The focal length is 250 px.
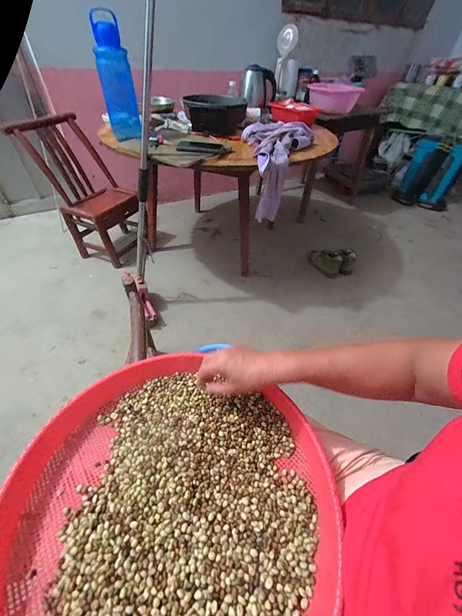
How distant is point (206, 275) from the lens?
54.21 inches

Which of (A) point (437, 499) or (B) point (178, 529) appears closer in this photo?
(A) point (437, 499)

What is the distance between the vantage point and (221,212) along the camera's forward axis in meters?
2.04

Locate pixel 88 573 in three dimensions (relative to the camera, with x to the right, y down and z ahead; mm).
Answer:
(-182, 343, 311)

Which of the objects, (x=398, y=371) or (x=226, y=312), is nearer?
(x=398, y=371)

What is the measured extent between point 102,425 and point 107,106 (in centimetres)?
110.0

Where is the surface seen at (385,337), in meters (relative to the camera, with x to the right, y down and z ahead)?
(0.726, 0.143, 1.175)

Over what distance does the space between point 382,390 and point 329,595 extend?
0.847ft

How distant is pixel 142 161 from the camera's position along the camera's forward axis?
0.90 meters

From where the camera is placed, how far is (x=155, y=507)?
1.213 feet

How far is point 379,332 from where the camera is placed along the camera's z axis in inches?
46.88

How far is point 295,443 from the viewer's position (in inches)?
17.09

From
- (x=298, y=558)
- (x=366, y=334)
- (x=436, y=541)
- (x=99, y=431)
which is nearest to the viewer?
(x=436, y=541)

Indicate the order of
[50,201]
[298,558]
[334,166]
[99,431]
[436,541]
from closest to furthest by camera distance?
1. [436,541]
2. [298,558]
3. [99,431]
4. [50,201]
5. [334,166]

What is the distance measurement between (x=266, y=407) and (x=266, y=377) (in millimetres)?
112

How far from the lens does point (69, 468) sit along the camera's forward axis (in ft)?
1.36

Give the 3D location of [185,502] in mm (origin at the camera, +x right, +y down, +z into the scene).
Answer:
(-68, 296, 370)

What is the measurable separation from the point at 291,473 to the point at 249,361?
20.6 cm

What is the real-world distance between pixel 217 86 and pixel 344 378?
1.62 m

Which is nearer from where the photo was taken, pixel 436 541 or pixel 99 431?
pixel 436 541

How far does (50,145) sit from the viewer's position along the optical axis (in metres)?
1.22

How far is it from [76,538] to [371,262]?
71.88 inches

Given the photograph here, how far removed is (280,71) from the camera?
157.9 centimetres
